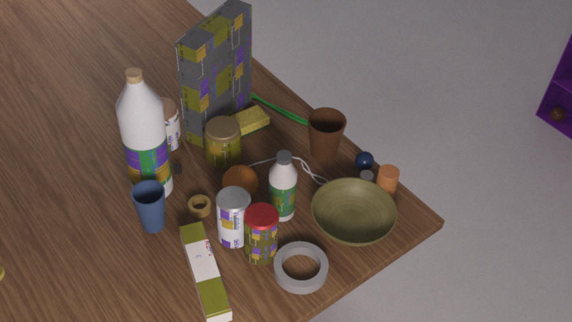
<question>Is the ball at (364, 160) nearer to the point the photo was taken from than point (534, 266)? True or false?</question>
<answer>True.</answer>
<question>In this photo, does the jar at (223, 142) lie less than 2.7 metres from the point the shot was taken from? True or false?</question>
<answer>True.</answer>
<question>From the camera, how far is point (364, 245)?</question>
<answer>1.21 metres.</answer>
<question>camera to point (209, 309) longer than camera to the bowl at (353, 211)? True or false?</question>
<answer>False.</answer>
<question>depth from camera for point (210, 27)</question>
<answer>1.28 metres.</answer>
<question>How far is point (399, 266) from where the picture was taken?</question>
<answer>2.30 metres.</answer>
<question>Depth to point (247, 98), please.</question>
<answer>1.52 metres.</answer>
<question>From where this photo was taken, how far away is point (323, 278)?</question>
<answer>1.17 metres.</answer>
